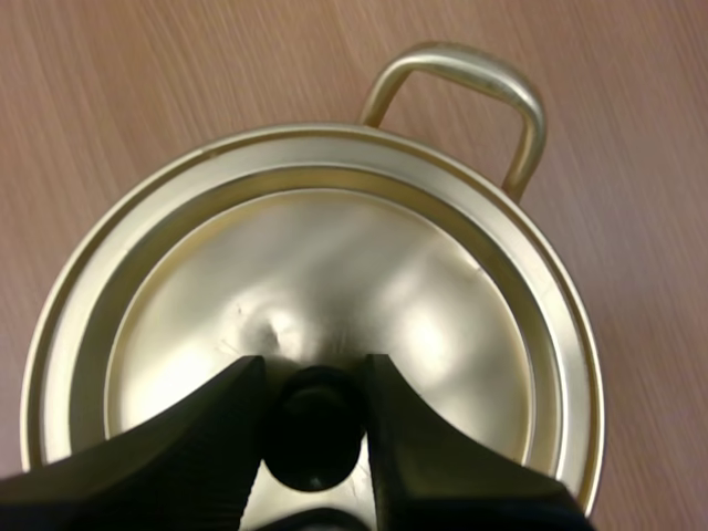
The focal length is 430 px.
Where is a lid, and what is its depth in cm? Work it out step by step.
Location: (303, 243)
Edges: (81, 244), (571, 282)
Size in pixels = sqrt((571 - 81)^2 + (282 - 244)^2) = 491 px
True size: about 13.9 cm
Depth = focal length * true size / size in pixels = 430 * 13.9 / 491 = 12.2 cm
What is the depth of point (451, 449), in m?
0.07
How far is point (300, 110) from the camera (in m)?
0.19
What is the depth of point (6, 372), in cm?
19.0
